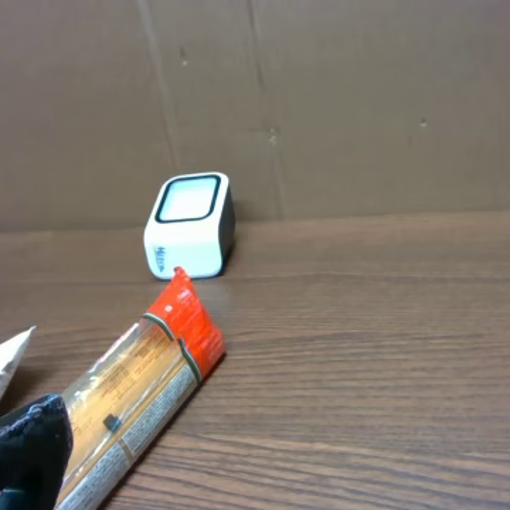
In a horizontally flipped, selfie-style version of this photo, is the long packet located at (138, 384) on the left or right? right
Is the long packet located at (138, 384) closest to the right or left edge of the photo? left
